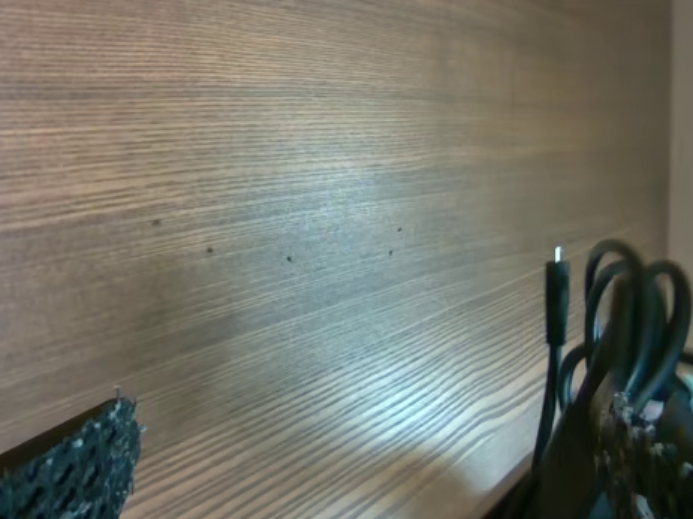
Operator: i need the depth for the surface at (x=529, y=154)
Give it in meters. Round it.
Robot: Roughly 0.47 meters
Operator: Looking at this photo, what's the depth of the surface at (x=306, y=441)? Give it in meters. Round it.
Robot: Roughly 0.32 meters
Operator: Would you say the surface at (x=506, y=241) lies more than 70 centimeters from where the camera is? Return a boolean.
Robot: False
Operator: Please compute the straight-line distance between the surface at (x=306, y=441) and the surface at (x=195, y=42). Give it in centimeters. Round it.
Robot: Roughly 25 centimeters
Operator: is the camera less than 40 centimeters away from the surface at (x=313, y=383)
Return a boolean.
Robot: True
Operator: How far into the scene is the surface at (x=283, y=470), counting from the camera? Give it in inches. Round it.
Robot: Roughly 12 inches
